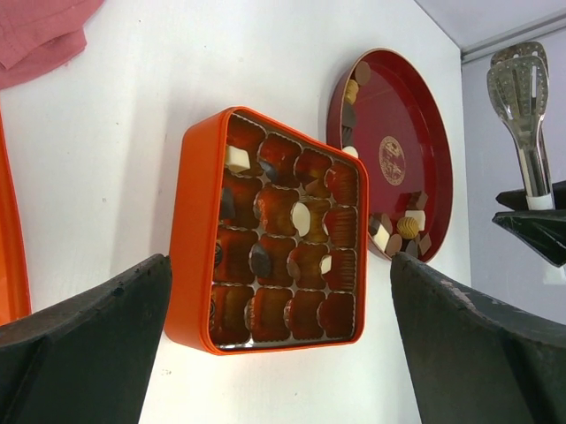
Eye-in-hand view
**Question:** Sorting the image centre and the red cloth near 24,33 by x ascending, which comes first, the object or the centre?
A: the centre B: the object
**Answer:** B

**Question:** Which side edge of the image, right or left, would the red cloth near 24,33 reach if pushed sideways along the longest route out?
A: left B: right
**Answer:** B

